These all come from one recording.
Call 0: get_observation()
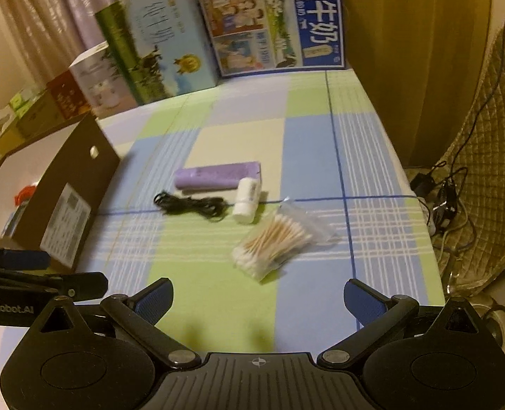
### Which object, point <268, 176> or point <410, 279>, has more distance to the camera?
In this photo, of point <268, 176> and point <410, 279>, the more distant one is point <268, 176>.

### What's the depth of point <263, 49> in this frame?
The camera is separated from point <263, 49> by 484 mm.

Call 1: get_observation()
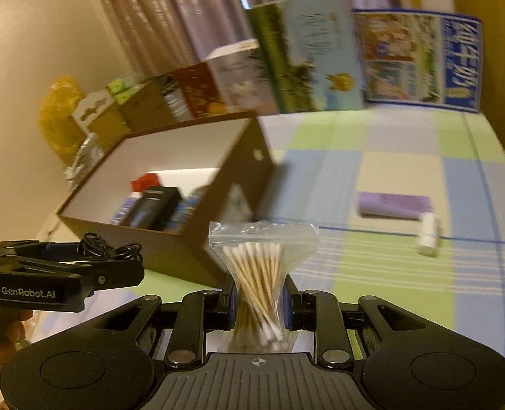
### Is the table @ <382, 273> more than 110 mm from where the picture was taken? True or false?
True.

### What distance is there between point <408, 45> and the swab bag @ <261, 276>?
Going straight from point <408, 45> to the swab bag @ <261, 276> covers 544 mm.

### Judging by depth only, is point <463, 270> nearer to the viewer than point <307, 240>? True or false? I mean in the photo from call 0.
False.

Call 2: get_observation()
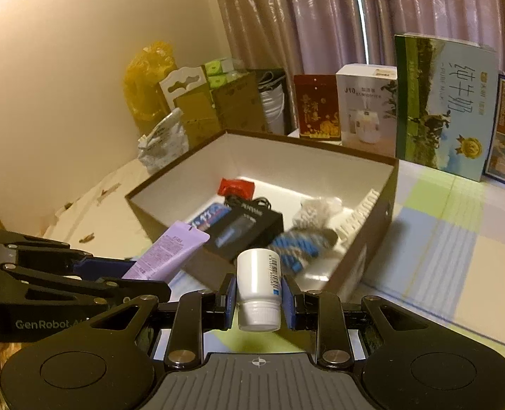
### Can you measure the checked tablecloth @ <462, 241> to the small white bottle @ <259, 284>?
The vector from the checked tablecloth @ <462, 241> to the small white bottle @ <259, 284> has a length of 367 mm.

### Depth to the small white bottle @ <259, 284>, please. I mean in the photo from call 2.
The small white bottle @ <259, 284> is at a depth of 127 mm.

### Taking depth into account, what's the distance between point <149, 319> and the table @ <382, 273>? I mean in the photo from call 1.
As the crow flies, point <149, 319> to the table @ <382, 273> is 275 mm.

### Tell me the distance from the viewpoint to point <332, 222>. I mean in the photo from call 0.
The distance between the lens and point <332, 222> is 275 mm.

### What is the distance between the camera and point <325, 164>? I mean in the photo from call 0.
From where the picture was taken, point <325, 164> is about 329 mm away.

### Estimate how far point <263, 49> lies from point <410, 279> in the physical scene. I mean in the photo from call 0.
Measured point to point, point <410, 279> and point <263, 49> are 501 mm apart.

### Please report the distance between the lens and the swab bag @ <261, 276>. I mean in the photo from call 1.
The estimated depth of the swab bag @ <261, 276> from the camera is 130 mm.

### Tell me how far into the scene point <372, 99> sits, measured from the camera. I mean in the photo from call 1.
The image puts point <372, 99> at a depth of 525 mm.

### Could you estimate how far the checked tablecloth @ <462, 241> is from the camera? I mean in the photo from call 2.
The checked tablecloth @ <462, 241> has a depth from the camera of 306 mm.

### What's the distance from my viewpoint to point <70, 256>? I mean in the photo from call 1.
The distance from the camera to point <70, 256> is 202 mm.

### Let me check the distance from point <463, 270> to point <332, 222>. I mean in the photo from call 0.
distance from point <463, 270> to point <332, 222> is roughly 491 mm

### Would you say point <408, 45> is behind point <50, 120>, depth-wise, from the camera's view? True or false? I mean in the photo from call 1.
False.

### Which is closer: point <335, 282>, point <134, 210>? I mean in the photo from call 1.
From the camera's viewpoint, the closer of point <335, 282> and point <134, 210> is point <335, 282>.

